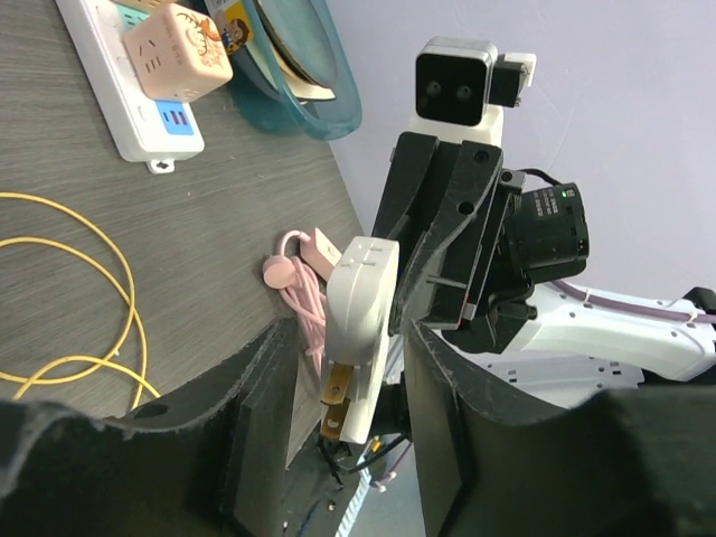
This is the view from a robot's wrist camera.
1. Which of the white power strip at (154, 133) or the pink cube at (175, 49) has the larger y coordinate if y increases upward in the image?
the pink cube
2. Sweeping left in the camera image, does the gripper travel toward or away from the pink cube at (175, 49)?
toward
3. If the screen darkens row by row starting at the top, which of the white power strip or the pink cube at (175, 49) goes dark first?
the pink cube
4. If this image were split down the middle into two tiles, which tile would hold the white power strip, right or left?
left
